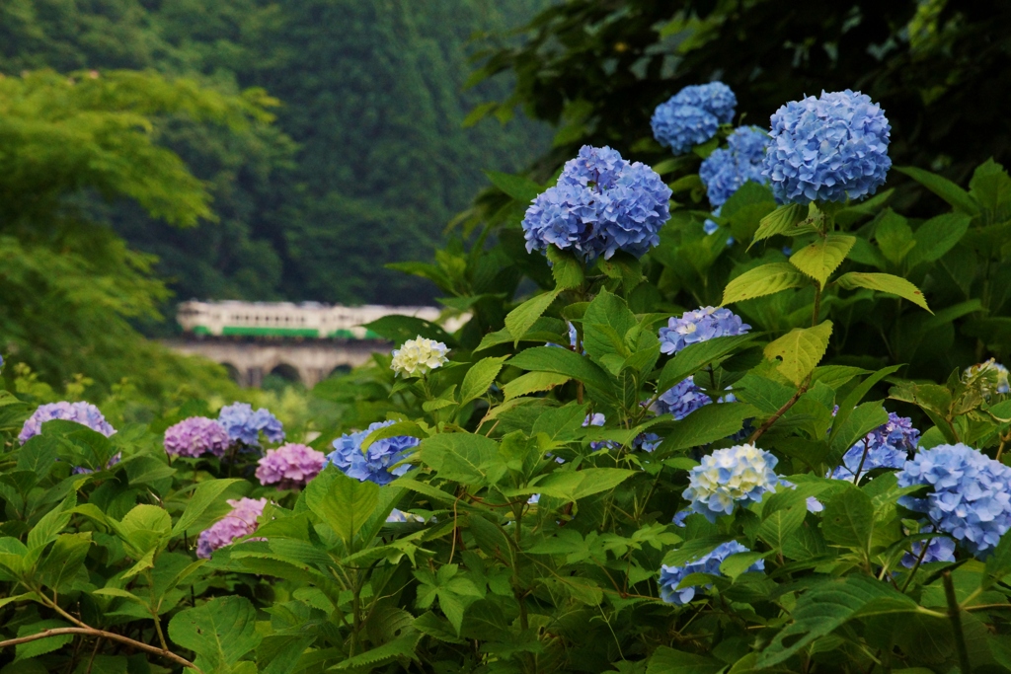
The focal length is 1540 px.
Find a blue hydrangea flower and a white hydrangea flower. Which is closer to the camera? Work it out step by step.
Blue hydrangea flower: at (599, 207), depth ~ 197.4 cm
White hydrangea flower: at (730, 479), depth ~ 161.4 cm
Depths: 161.4 < 197.4
Closer to the camera: white hydrangea flower
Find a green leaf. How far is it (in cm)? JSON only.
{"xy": [580, 482], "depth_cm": 170.7}
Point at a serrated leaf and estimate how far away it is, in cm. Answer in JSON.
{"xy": [706, 426], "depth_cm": 180.0}
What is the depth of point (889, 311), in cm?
272.7
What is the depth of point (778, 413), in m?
1.856
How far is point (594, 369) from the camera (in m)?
1.866
